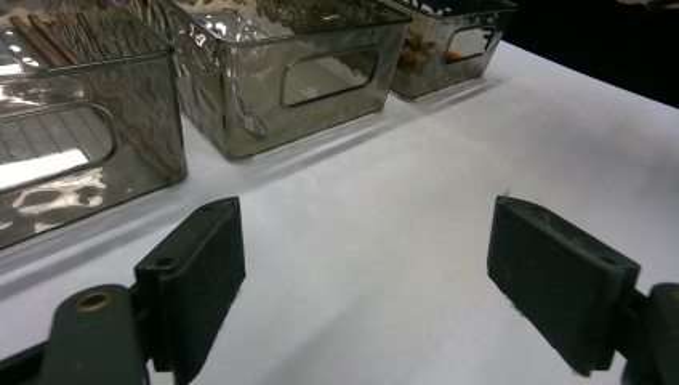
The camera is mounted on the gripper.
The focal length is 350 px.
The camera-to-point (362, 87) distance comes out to 10.2 inches.
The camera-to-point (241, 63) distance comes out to 7.0 inches.
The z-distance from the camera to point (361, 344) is 5.9 inches.
